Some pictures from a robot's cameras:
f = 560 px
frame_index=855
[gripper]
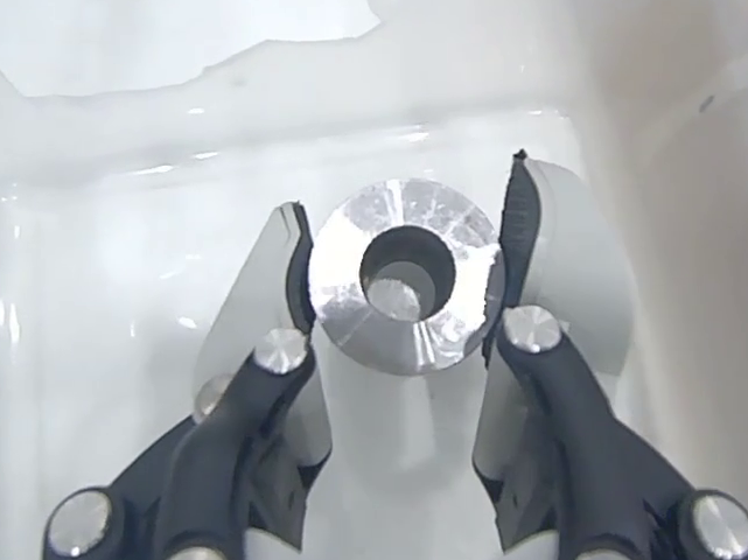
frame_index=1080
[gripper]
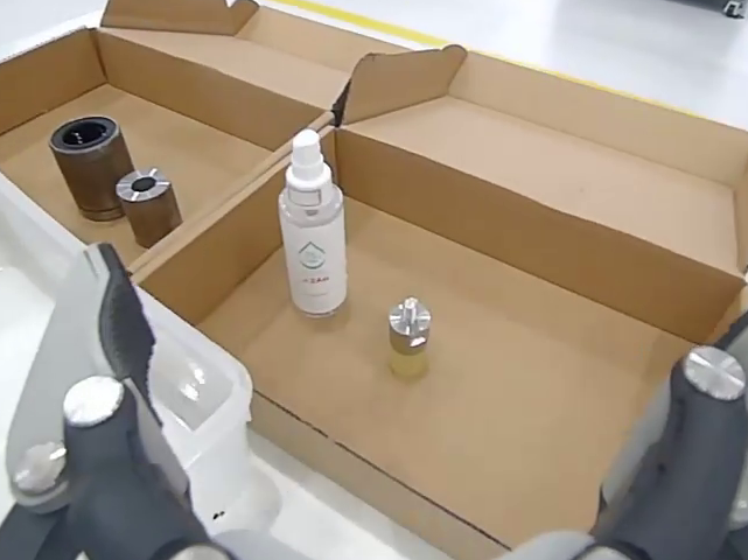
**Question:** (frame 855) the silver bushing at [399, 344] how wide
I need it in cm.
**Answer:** 3.4

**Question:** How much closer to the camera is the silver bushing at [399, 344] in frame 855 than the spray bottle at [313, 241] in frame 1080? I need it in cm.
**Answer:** 24.4

